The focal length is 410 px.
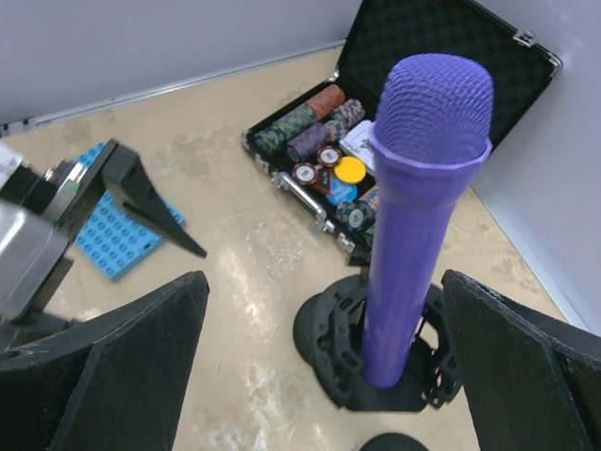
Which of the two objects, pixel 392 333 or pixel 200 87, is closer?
pixel 392 333

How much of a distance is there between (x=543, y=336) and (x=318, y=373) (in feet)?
0.60

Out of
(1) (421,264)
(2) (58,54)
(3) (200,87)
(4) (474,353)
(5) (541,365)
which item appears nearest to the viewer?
(5) (541,365)

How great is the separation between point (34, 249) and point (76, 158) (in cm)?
54.9

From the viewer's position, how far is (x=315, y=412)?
1.651 ft

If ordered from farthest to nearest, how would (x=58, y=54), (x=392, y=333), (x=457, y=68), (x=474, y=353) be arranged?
(x=58, y=54) → (x=392, y=333) → (x=457, y=68) → (x=474, y=353)

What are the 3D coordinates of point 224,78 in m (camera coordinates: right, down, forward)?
(-0.136, -0.266, 0.751)

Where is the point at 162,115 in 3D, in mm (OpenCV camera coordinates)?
(-230, -185, 703)

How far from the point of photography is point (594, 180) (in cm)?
50.0

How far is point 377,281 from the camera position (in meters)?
0.22

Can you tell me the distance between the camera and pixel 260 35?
77.0 cm

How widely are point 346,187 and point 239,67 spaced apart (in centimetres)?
35.1

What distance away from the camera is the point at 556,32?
48.8 cm

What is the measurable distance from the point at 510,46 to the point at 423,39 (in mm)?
129

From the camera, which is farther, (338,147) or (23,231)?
(338,147)

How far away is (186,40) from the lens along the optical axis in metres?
0.72

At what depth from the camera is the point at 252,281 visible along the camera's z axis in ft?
1.90

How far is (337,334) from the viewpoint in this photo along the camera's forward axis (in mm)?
248

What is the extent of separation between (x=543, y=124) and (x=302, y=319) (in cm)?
42.6

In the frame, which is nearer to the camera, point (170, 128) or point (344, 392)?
point (344, 392)

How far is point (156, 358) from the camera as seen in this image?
10.5cm

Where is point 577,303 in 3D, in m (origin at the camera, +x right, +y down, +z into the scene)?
(0.415, 0.118, 0.580)

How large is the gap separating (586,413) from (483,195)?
656mm
